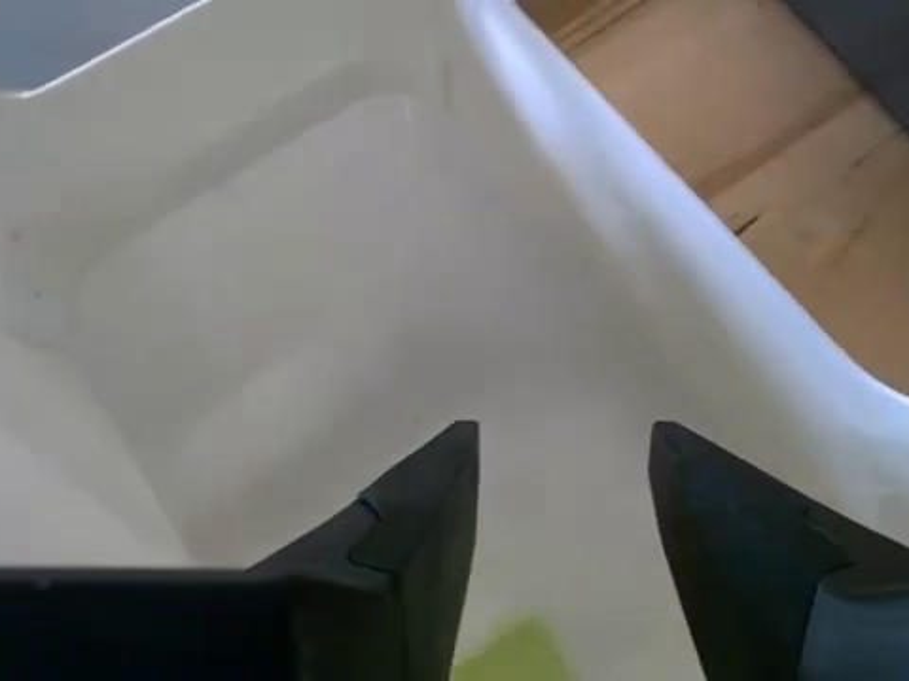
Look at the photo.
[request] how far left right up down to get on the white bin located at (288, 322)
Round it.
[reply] 3 inches left / 0 inches up
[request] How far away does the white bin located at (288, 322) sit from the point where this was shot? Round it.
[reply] 6 inches
